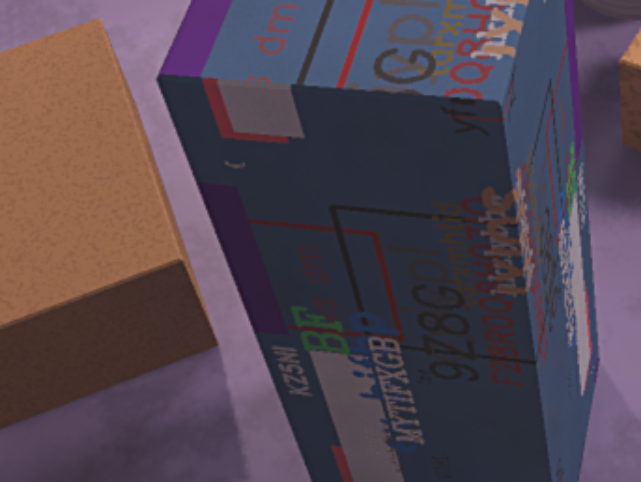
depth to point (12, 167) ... 19.4 inches
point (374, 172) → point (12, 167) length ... 8.8 inches
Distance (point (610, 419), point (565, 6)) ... 6.4 inches
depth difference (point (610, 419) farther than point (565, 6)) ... 4.7 inches
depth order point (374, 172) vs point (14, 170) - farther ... Point (14, 170)
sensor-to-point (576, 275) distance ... 15.5 inches
